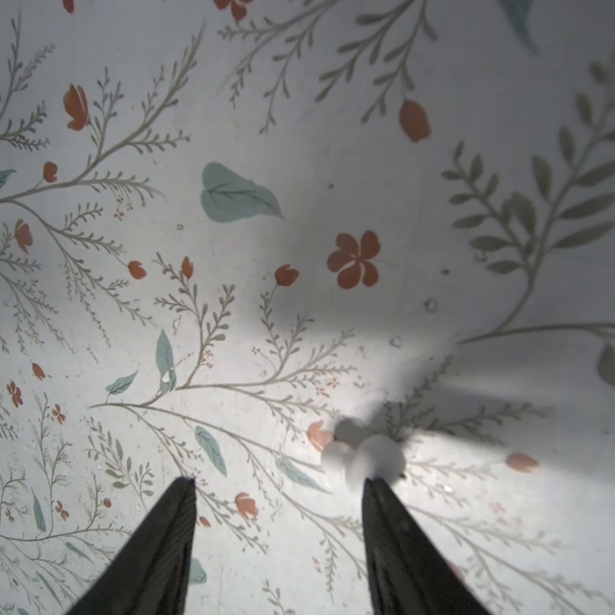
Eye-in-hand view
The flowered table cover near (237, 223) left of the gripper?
yes
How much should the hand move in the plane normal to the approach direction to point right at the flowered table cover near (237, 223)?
Left by 0.016 m, then up by 0.058 m.
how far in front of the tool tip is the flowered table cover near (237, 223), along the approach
Approximately 0.054 m.
